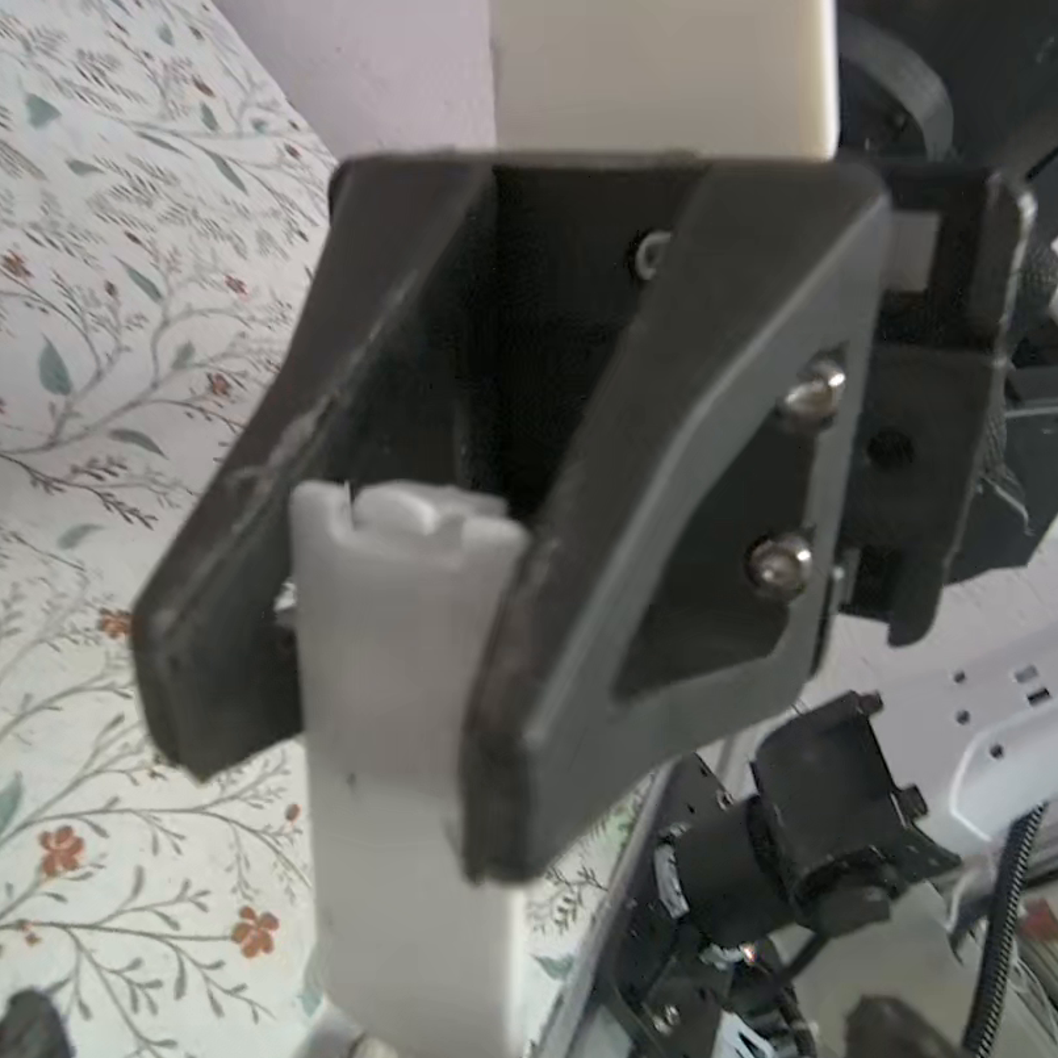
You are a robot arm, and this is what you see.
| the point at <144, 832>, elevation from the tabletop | 0.000 metres |
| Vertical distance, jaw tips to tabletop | 0.213 metres |
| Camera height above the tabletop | 0.292 metres |
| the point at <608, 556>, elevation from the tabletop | 0.261 metres |
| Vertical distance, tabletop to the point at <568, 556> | 0.259 metres |
